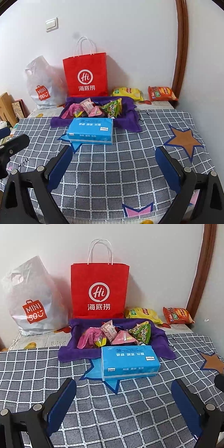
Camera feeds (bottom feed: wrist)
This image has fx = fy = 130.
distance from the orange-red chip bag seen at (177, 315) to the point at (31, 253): 828 millimeters
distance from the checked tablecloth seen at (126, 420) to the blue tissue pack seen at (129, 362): 148 millimeters
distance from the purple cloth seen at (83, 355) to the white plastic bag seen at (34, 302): 285 millimeters
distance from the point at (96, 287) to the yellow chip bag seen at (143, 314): 272 millimeters
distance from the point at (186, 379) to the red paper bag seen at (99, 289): 461 millimeters
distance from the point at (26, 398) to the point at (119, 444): 259 millimeters
